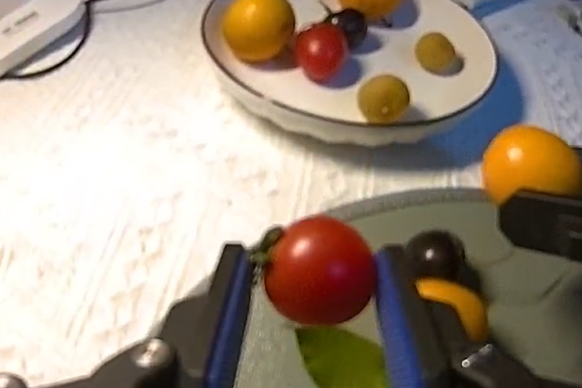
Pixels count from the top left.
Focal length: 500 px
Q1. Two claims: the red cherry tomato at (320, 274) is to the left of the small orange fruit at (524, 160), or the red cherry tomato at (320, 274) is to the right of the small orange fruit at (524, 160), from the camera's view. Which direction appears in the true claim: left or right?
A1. Left.

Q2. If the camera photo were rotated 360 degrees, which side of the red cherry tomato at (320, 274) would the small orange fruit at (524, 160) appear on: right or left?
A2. Right.

